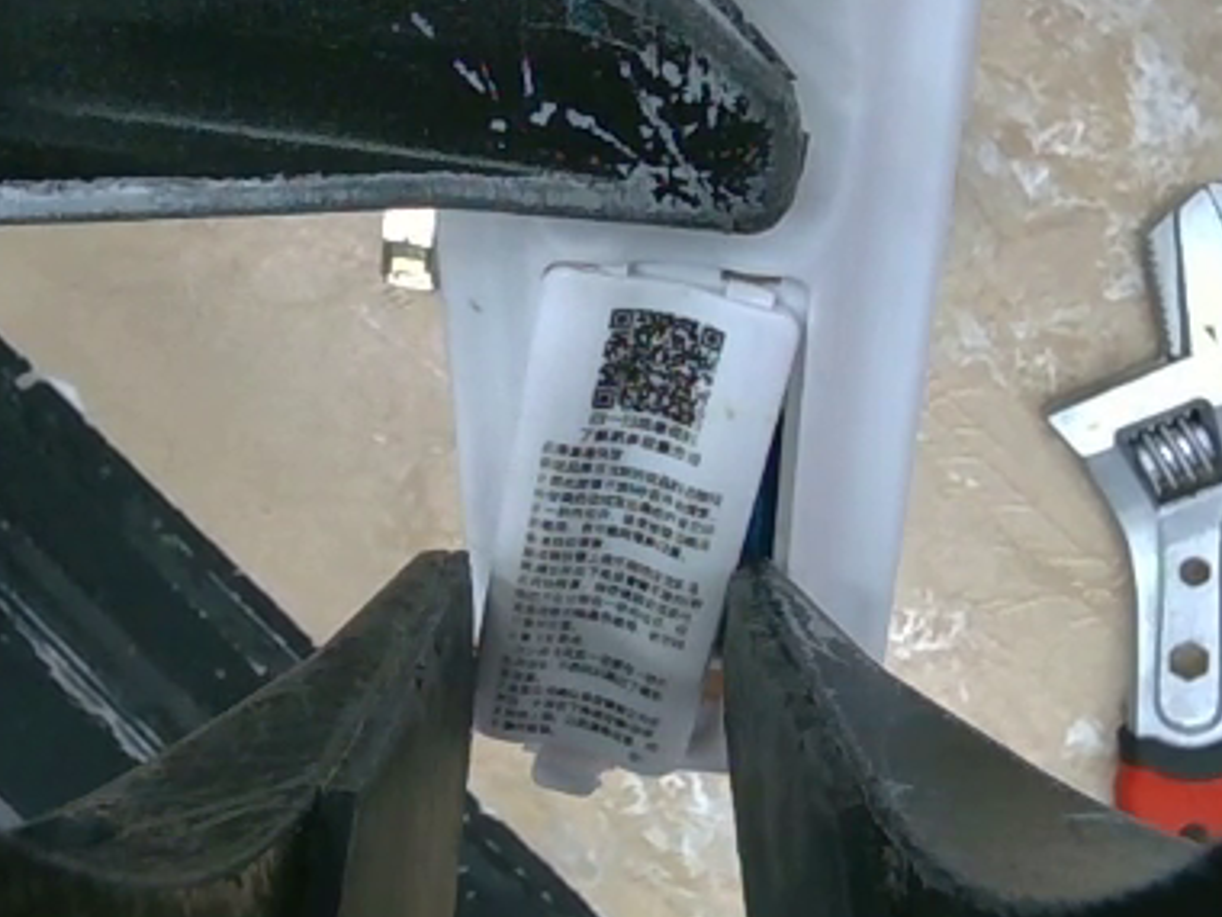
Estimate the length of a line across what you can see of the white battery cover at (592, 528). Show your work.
Physical size ~ 2.2 cm
Edges: (510, 512), (741, 558)
Size in pixels = sqrt((741 - 510)**2 + (558 - 512)**2) = 236 px
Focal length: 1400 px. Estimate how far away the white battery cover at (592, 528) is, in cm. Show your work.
Depth = focal length * physical size / size in pixels = 1400 * 2.2 / 236 = 13.1 cm
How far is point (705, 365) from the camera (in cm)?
12.7
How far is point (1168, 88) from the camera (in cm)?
30.4
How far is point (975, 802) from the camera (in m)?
0.08
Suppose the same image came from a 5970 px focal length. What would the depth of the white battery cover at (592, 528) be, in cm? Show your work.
Depth = focal length * physical size / size in pixels = 5970 * 2.2 / 236 = 55.7 cm
